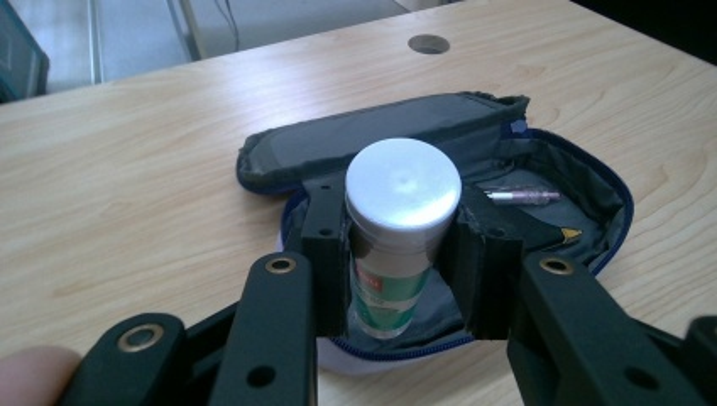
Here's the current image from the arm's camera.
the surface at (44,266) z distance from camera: 0.24 meters
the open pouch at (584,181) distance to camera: 0.25 meters
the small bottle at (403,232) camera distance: 0.09 meters
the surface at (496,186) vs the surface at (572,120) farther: The surface at (572,120)
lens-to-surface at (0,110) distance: 0.35 meters
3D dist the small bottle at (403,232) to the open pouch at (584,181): 0.22 meters
